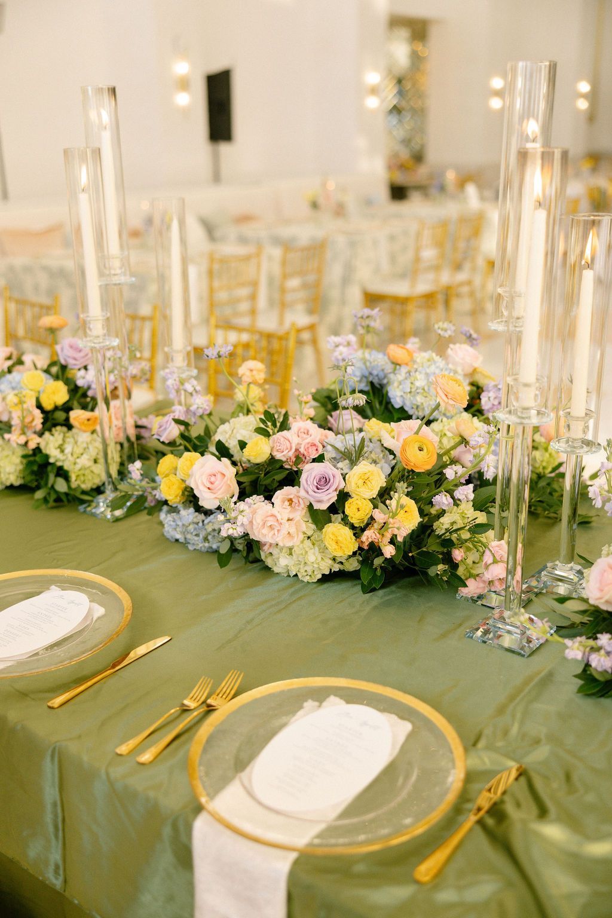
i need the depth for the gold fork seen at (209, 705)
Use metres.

1.632 metres.

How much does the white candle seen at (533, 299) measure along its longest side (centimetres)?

28.9 centimetres.

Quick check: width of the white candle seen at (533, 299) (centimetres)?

1.8 centimetres.

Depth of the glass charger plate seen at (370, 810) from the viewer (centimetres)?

143.8 centimetres.

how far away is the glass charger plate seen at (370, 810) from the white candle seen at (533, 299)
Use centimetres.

63.4 centimetres.

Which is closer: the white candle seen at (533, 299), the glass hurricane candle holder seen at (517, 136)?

The white candle.

